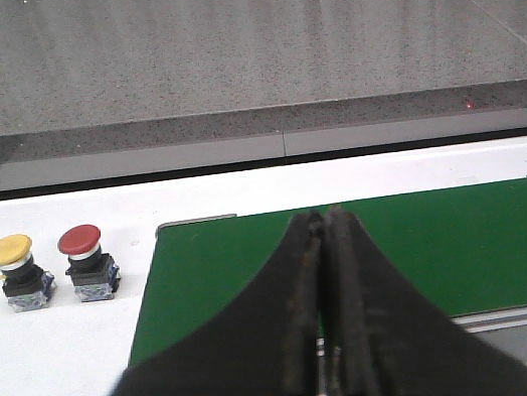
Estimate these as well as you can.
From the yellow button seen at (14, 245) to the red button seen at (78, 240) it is 61 mm.
